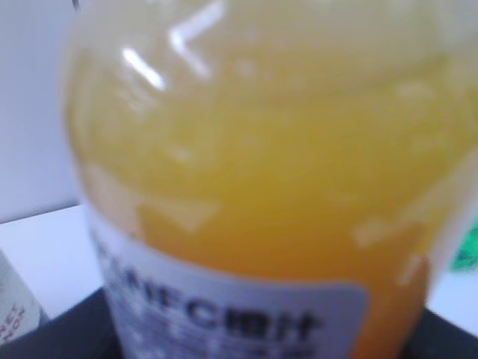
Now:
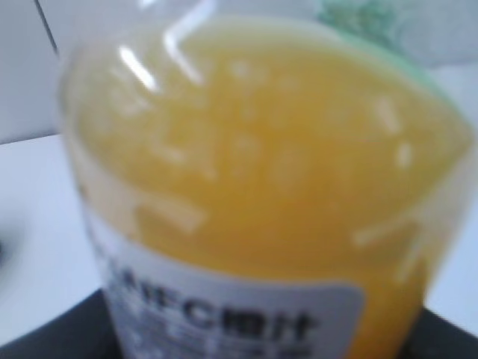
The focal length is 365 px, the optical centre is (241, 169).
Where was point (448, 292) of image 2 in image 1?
out of view
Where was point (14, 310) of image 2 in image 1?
out of view
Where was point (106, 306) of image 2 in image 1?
on the gripper
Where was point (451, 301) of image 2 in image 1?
out of view
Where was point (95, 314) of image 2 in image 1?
on the gripper
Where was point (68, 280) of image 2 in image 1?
out of view
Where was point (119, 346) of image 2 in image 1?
on the gripper
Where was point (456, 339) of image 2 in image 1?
on the gripper
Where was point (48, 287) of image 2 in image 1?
out of view
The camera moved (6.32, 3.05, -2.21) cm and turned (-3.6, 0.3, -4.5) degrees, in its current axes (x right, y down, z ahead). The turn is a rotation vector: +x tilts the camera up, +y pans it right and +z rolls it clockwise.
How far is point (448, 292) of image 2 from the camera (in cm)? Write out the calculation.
Same point in image 1: out of view, so can't triangulate
Depth by eye ≈ 23.2 cm
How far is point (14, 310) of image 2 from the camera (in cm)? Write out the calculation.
Same point in image 1: out of view, so can't triangulate
Depth by eye ≈ 21.4 cm
